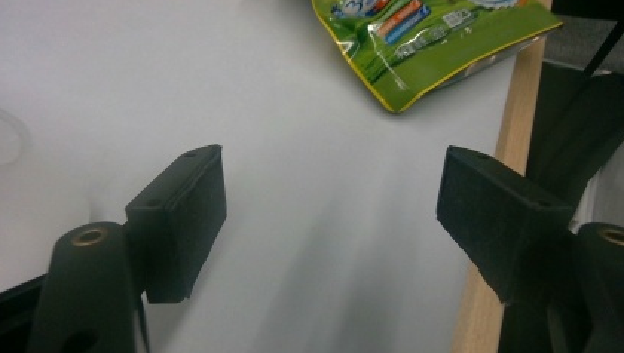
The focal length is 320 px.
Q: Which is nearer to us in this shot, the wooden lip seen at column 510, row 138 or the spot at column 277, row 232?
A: the spot at column 277, row 232
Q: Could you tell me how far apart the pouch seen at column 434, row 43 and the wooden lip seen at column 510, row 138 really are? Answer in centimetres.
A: 6.2 centimetres
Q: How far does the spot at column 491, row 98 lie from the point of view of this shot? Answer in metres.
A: 0.177 metres
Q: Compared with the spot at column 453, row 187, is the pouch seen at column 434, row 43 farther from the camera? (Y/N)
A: Y
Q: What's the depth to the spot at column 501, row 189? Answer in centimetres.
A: 7.8 centimetres
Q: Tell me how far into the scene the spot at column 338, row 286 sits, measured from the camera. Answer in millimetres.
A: 126 millimetres
